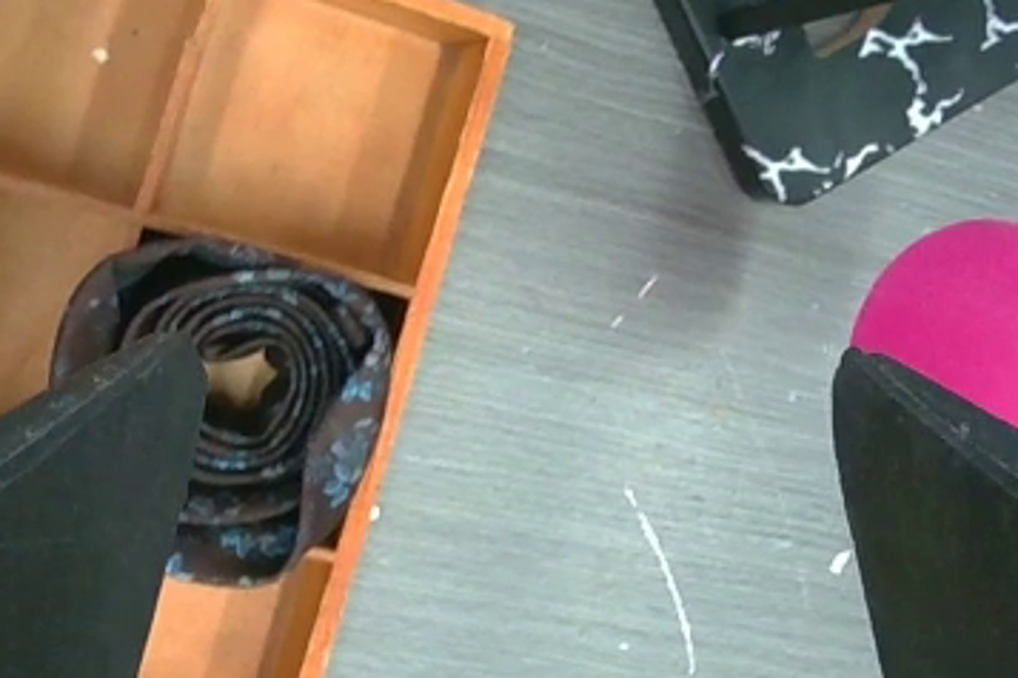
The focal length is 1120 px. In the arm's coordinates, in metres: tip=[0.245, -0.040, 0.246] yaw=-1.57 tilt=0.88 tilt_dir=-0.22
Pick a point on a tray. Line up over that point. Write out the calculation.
Tray: at (38, 66)
Going straight down, the gripper lands at: (356, 271)
Error right in the picture ≈ -0.094 m
Error up in the picture ≈ 0.062 m
Picture right, in the arm's axes = (cos(yaw), sin(yaw)) = (cos(-1.57), sin(-1.57)) = (0.001, -1.000)
Picture up, in the arm's axes = (-sin(yaw), cos(yaw)) = (1.000, 0.001)
Move = error right * picture right + error up * picture up = -0.094 * (0.001, -1.000) + 0.062 * (1.000, 0.001) = (0.062, 0.094) m
New position = tip + move = (0.245, -0.040) + (0.062, 0.094) = (0.307, 0.054) m
Distance to move = sqrt(0.062^2 + 0.094^2) = 0.113 m
Lined up already (within 0.02 m)? 0.113 >= 0.02, so no
